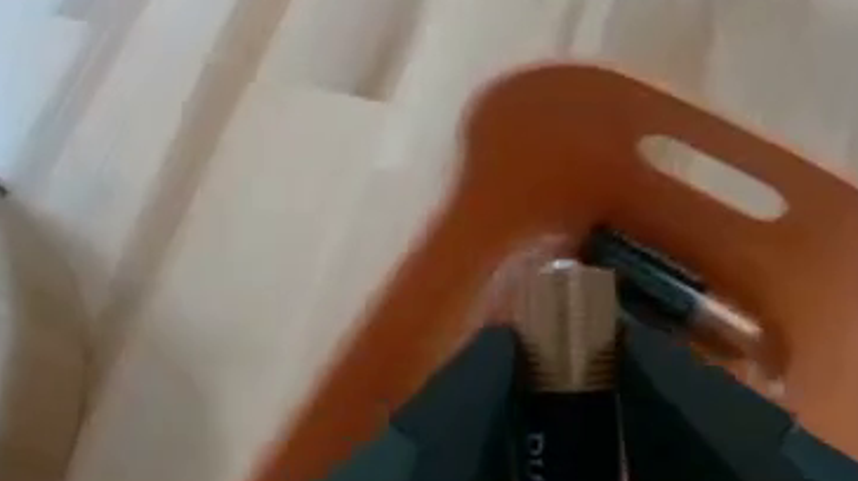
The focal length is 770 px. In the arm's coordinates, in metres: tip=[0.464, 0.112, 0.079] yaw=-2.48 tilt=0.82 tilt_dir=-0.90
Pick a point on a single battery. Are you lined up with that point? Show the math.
Single battery: at (559, 449)
Going straight down, the gripper lands at: (577, 363)
Gap right in the image ≈ -0.004 m
Gap up in the image ≈ -0.015 m
Image right, in the arm's axes = (cos(yaw), sin(yaw)) = (cos(-2.48), sin(-2.48)) = (-0.789, -0.614)
Image up, in the arm's axes = (-sin(yaw), cos(yaw)) = (0.614, -0.789)
Move = gap right × image right + gap up × image up = -0.004 × (-0.789, -0.614) + (-0.015) × (0.614, -0.789) = (-0.006, 0.014) m
Goal = tip + move = (0.464, 0.112) + (-0.006, 0.014) = (0.458, 0.126) m
Length of the move = √((-0.006)² + 0.014²) = 0.015 m
Lined up (within 0.02 m)? 0.015 < 0.02, so yes
